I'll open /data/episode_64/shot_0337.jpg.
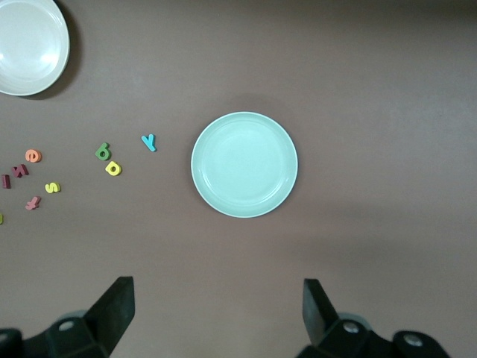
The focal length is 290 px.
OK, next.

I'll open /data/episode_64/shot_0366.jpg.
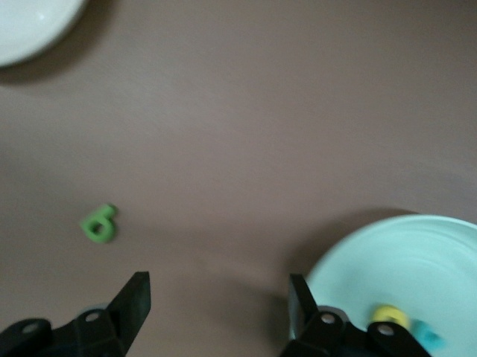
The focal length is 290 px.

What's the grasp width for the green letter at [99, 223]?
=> ~2.8cm
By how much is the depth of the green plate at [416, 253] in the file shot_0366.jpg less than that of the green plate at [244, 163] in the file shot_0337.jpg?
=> 32.3cm
